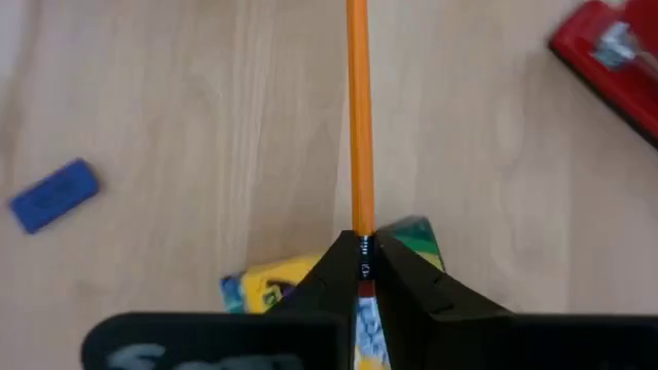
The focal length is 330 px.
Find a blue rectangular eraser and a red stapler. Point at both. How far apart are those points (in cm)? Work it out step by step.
Blue rectangular eraser: at (69, 186), depth ~ 19.0 cm
Red stapler: at (604, 42), depth ~ 19.5 cm
Offset across the image ~ 32.3 cm
Depth offset = 19.5 - 19.0 = 0.5 cm
Distance = sqrt(offset across the image**2 + depth offset**2) = sqrt(32.3**2 + 0.5**2) = 32.3 cm
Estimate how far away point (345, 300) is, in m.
0.062
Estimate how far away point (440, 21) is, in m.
0.211
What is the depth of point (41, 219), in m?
0.188
